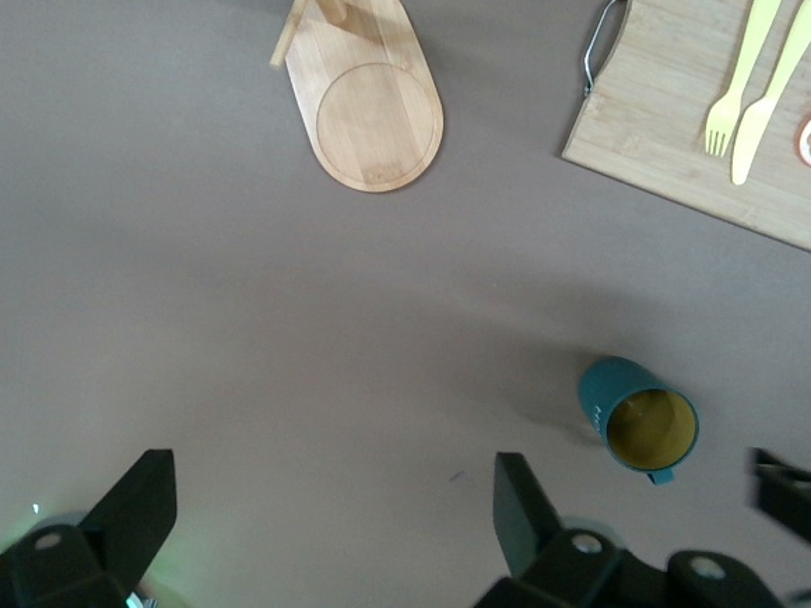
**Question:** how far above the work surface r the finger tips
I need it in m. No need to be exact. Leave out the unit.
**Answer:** 0.42

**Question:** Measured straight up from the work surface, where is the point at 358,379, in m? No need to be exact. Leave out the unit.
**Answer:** 0.00

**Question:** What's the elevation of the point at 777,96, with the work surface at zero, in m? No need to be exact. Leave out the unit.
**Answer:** 0.02

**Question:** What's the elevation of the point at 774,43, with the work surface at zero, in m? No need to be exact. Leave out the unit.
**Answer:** 0.02

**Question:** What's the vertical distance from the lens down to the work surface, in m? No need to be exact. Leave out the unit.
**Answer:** 0.57

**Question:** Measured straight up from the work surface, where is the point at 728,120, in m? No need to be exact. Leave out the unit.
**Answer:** 0.02

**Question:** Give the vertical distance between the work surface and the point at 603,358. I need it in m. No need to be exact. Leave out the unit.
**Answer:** 0.00

